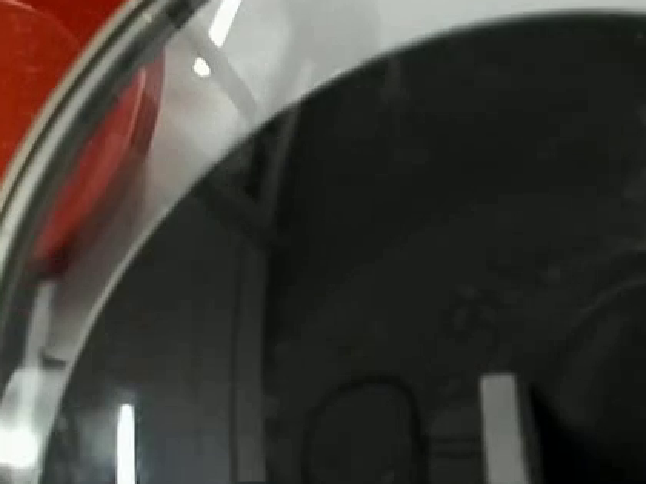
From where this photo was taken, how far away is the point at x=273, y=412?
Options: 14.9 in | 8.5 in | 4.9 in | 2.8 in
8.5 in
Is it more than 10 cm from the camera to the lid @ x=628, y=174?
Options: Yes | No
Yes
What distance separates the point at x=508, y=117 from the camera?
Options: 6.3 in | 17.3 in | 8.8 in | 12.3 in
8.8 in
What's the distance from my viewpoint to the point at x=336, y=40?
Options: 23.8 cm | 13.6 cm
23.8 cm
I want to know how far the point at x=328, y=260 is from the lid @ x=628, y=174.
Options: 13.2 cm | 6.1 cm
6.1 cm
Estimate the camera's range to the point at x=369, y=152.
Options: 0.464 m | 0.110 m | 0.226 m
0.226 m
